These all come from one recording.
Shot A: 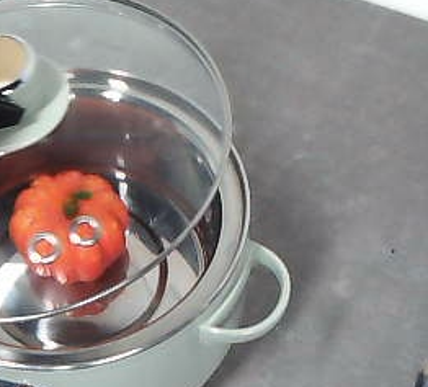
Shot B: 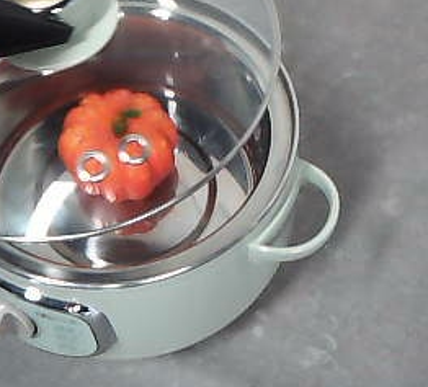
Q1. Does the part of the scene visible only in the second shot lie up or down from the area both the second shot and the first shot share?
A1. down

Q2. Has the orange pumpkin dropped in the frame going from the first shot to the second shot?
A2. no

